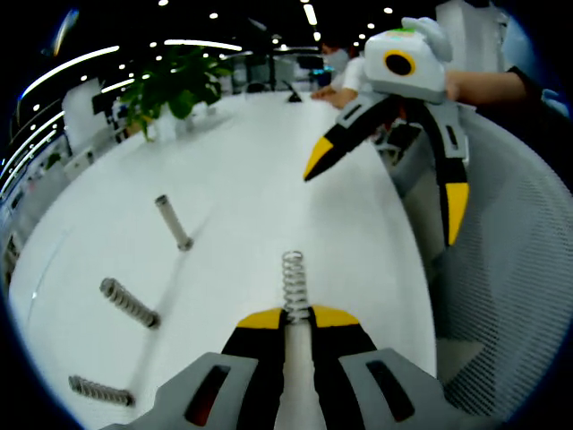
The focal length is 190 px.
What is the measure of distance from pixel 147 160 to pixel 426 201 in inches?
22.18

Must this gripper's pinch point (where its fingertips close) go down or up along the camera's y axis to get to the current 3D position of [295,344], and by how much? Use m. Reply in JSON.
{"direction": "down", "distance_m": 0.022}

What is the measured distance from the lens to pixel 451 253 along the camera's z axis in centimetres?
13.5

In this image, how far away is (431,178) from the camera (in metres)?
0.184

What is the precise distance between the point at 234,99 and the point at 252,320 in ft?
4.708

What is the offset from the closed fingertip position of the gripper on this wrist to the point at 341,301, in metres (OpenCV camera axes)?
(0.032, 0.001, 0.010)

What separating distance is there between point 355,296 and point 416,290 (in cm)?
5.6

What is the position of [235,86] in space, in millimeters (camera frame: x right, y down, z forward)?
(-1595, -3696, 4173)

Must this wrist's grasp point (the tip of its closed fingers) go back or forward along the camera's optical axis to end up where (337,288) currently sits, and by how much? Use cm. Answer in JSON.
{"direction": "forward", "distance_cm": 1.9}

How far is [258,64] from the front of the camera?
12.457 ft

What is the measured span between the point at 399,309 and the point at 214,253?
16.2cm

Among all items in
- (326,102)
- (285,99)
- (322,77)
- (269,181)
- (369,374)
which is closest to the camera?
(369,374)

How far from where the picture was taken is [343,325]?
79 millimetres

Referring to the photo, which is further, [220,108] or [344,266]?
[220,108]

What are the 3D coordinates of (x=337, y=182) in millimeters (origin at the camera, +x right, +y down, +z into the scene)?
(60, -49, 243)

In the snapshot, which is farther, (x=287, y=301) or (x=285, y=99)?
(x=285, y=99)

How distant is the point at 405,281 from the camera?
13.3 cm

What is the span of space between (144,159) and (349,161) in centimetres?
49.3

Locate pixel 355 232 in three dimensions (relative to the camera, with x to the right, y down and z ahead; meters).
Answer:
(0.061, 0.012, 0.176)

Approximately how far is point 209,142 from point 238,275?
0.366 m

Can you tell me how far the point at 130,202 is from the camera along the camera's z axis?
0.746ft

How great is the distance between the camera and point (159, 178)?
0.903 feet

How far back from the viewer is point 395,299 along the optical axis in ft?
0.402

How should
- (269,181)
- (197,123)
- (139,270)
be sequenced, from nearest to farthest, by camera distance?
(139,270) → (269,181) → (197,123)

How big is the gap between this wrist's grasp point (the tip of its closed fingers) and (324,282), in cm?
3.3

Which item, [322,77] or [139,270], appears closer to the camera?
[139,270]

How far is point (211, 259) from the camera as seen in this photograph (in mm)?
155
